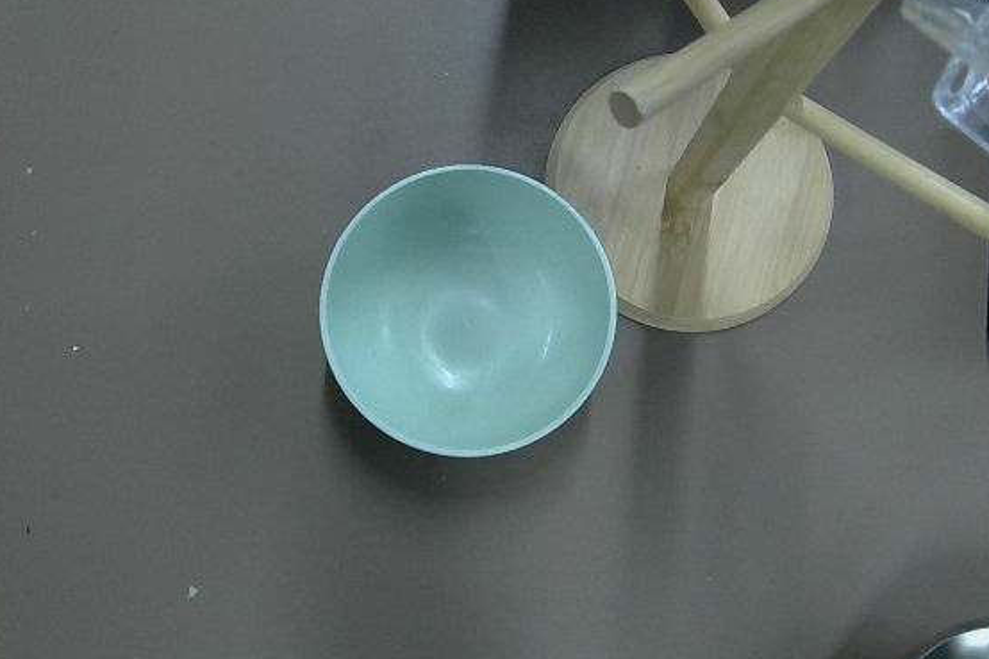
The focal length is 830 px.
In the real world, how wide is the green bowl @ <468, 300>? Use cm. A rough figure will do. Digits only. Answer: 13
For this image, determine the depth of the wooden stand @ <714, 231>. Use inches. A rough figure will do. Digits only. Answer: 17
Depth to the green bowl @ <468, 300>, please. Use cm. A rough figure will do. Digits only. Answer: 42
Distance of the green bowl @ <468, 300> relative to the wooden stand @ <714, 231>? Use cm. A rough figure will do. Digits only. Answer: 13
